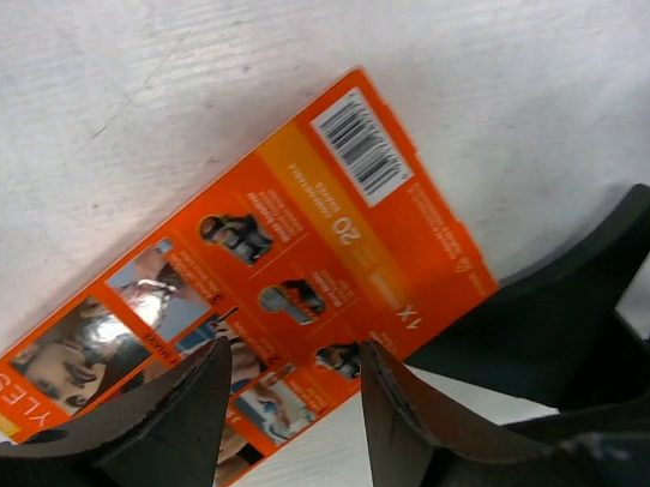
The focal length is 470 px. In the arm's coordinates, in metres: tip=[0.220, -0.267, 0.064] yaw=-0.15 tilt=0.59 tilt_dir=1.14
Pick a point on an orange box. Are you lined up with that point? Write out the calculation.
Orange box: at (324, 246)
Where the gripper would land: (287, 319)
Offset right in the image ≈ 0.013 m
Offset up in the image ≈ 0.027 m
Image right, in the arm's axes = (cos(yaw), sin(yaw)) = (cos(-0.15), sin(-0.15)) = (0.989, -0.149)
Image up, in the arm's axes = (-sin(yaw), cos(yaw)) = (0.149, 0.989)
Move = offset right · image right + offset up · image up = 0.013 · (0.989, -0.149) + 0.027 · (0.149, 0.989) = (0.017, 0.025) m
New position = tip + move = (0.220, -0.267) + (0.017, 0.025) = (0.237, -0.242) m
Length of the move = √(0.017² + 0.025²) = 0.030 m
Lined up (within 0.02 m)? 0.030 ≥ 0.02, so no
